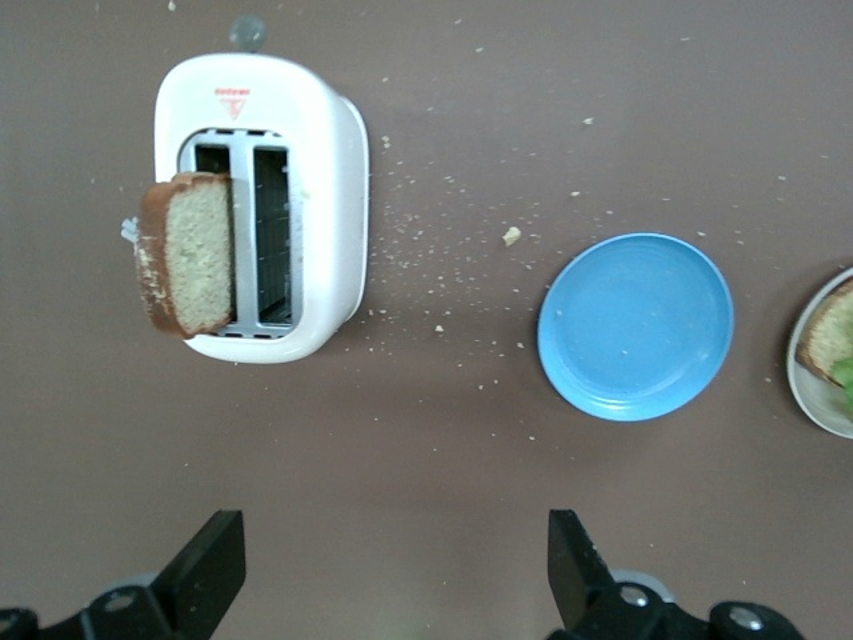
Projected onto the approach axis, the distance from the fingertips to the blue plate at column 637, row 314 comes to 376 mm.
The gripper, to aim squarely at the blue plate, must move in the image up.
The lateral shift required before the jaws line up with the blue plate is 224 mm right.
